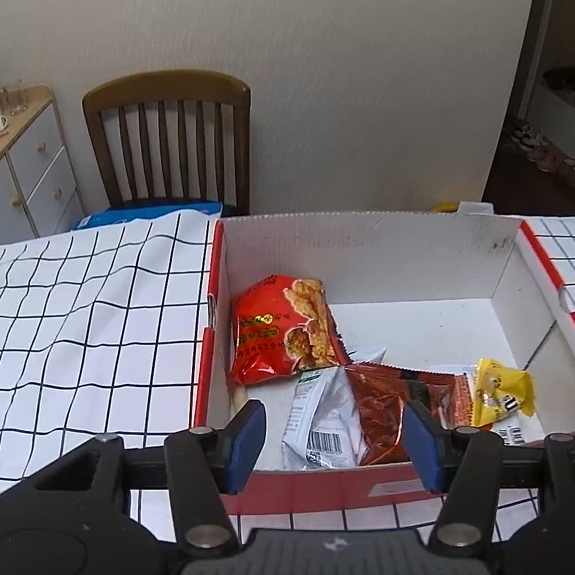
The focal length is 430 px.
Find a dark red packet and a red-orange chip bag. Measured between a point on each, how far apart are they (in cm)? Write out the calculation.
Dark red packet: pixel (379, 413), depth ≈ 30.6 cm
Red-orange chip bag: pixel (282, 332), depth ≈ 33.4 cm
Gap across the image ≈ 9.3 cm
Depth gap = 33.4 - 30.6 = 2.8 cm
Total distance = √(gap across the image² + depth gap²) = √(9.3² + 2.8²) = 9.7 cm
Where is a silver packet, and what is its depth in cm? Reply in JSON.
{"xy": [322, 424], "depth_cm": 31.1}
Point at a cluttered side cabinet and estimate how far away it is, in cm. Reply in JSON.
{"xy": [12, 166], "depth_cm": 67.6}
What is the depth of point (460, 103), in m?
1.125
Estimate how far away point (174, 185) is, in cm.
111.2
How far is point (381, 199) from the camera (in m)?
1.336
